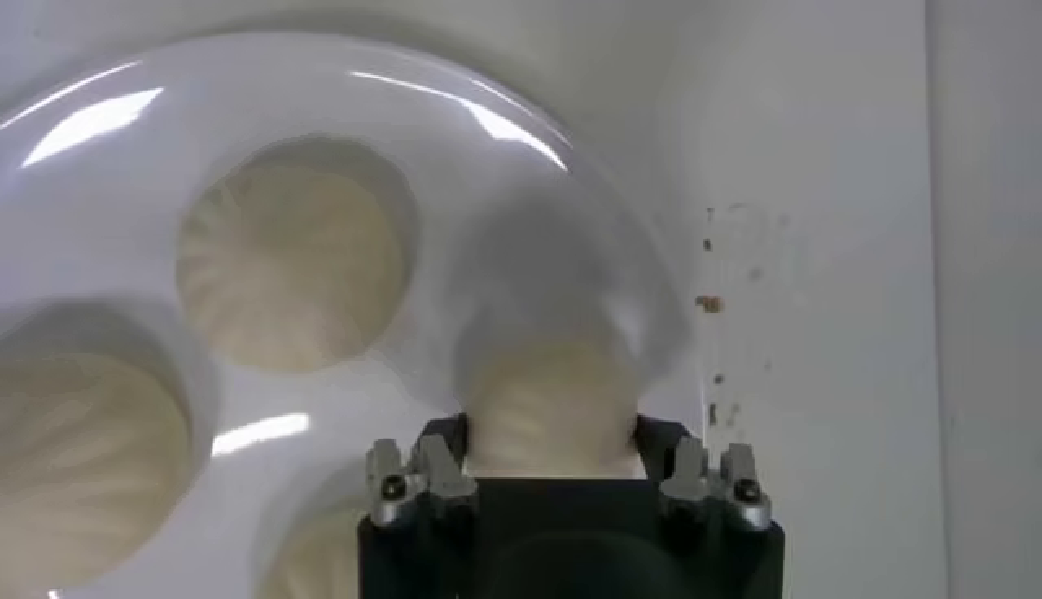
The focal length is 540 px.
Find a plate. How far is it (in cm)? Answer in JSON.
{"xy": [538, 256], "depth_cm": 24.2}
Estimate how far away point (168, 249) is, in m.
0.204
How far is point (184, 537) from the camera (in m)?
0.210
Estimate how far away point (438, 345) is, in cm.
23.4
